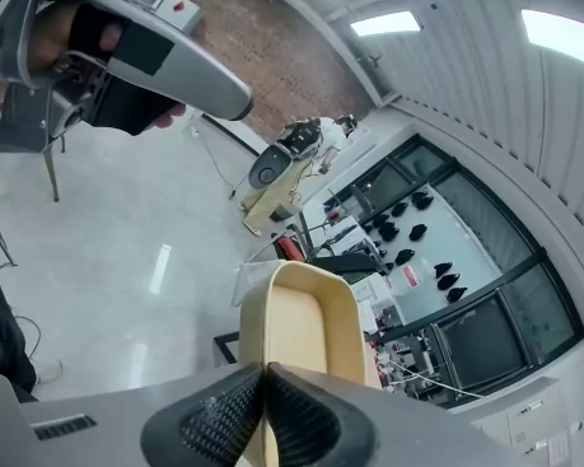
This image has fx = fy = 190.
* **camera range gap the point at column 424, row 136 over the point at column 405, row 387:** 151 cm
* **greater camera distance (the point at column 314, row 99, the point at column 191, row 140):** The point at column 314, row 99
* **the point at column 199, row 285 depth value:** 140 cm
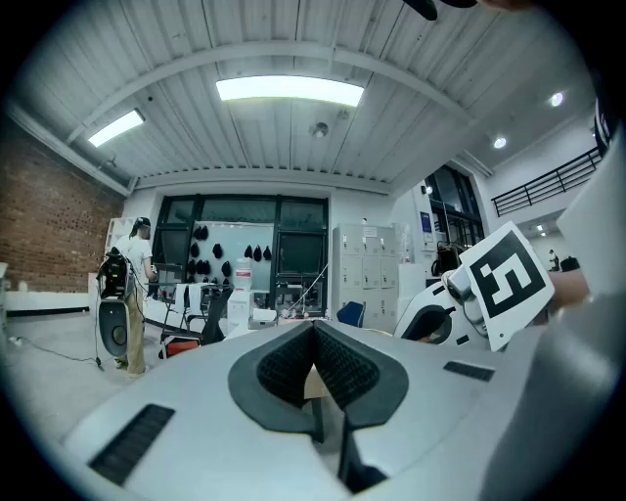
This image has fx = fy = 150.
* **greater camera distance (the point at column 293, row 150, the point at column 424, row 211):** The point at column 424, row 211
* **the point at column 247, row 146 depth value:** 209 cm
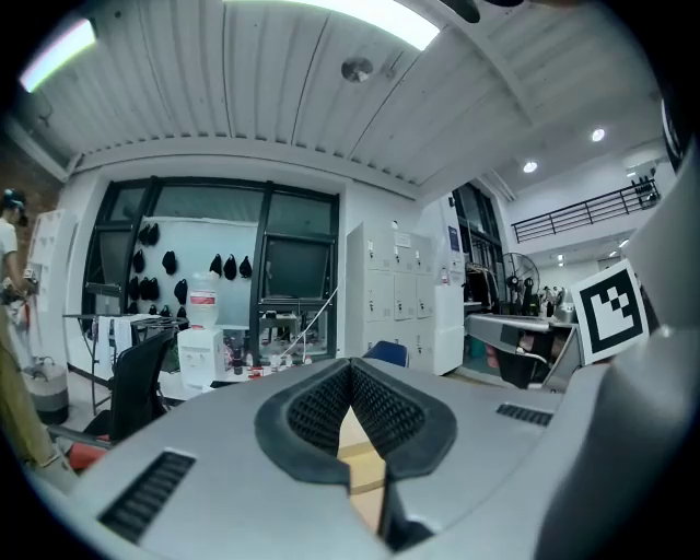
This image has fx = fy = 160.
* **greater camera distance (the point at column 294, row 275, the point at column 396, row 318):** The point at column 294, row 275
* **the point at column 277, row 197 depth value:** 223 cm
